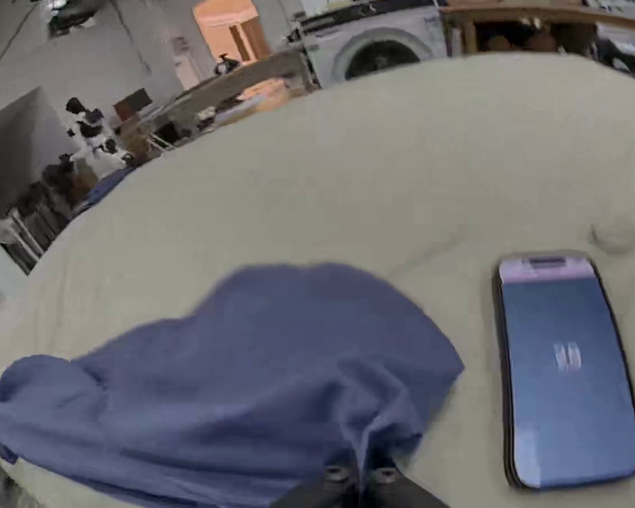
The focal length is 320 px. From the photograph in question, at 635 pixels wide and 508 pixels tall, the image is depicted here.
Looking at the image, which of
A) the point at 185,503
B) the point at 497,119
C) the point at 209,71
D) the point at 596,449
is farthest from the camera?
the point at 209,71

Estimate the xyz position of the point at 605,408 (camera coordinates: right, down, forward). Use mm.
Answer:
(137, 68, 97)

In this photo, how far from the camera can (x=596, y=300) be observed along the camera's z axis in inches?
5.54

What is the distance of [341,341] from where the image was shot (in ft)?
0.494

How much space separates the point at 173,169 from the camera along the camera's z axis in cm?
84.8

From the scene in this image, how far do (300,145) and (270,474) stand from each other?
50.6cm

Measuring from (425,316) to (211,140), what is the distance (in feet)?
3.206

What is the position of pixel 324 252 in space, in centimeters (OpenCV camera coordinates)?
(0.6, -0.1, 27.9)

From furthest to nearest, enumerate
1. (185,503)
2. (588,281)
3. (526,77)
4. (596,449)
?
(526,77), (588,281), (185,503), (596,449)

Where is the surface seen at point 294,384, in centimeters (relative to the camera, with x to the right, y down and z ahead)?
(-1.1, 5.8, 13.5)

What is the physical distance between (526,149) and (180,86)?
21.419ft

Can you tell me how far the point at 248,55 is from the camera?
5.572 m

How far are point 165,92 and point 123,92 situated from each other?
2.724 ft

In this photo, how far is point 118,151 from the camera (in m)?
3.475

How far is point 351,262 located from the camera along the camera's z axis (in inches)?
10.09

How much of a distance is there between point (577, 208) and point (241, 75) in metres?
1.629

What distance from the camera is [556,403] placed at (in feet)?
0.367

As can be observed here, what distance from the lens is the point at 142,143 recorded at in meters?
4.343

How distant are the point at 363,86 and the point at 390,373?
85.7cm

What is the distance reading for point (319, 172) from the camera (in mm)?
415

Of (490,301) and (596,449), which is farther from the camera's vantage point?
(490,301)

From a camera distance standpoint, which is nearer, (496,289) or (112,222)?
(496,289)

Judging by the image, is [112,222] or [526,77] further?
[112,222]
